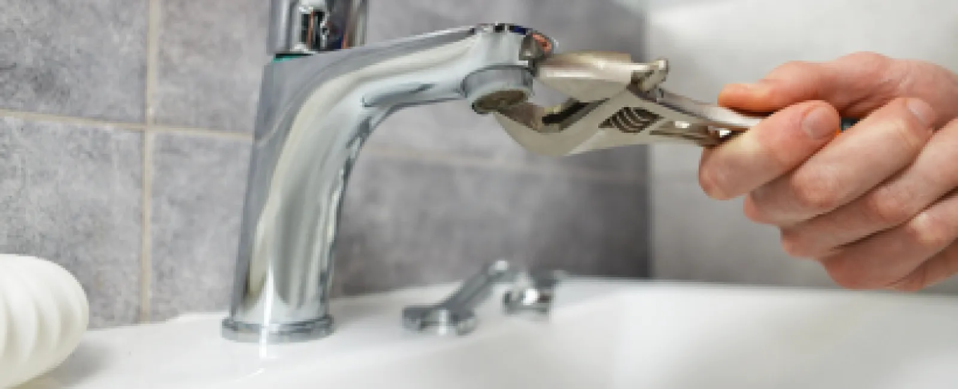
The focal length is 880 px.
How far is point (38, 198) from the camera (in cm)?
37.0
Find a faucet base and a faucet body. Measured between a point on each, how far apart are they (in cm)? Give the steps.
Faucet base: pixel (277, 331), depth ≈ 38.1 cm
Faucet body: pixel (330, 149), depth ≈ 36.8 cm
Gap in the image plane ≈ 8.2 cm
Depth gap = 38.1 - 36.8 = 1.3 cm
Total distance = sqrt(gap in the image plane^2 + depth gap^2) = sqrt(8.2^2 + 1.3^2) = 8.3 cm
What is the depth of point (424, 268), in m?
0.546
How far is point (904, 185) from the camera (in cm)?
35.9
